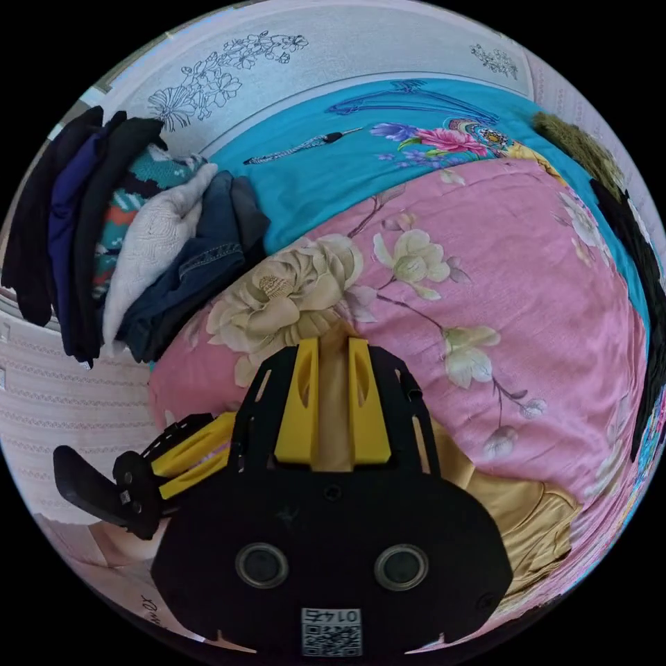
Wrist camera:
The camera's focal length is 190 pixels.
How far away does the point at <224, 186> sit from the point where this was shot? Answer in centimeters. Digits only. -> 19.6
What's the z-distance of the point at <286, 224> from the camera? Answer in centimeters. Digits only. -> 20.7
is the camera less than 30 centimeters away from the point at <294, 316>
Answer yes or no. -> yes
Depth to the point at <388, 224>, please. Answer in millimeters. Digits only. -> 164
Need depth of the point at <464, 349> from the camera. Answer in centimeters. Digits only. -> 13.0
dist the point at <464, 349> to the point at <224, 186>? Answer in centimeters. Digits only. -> 34.5
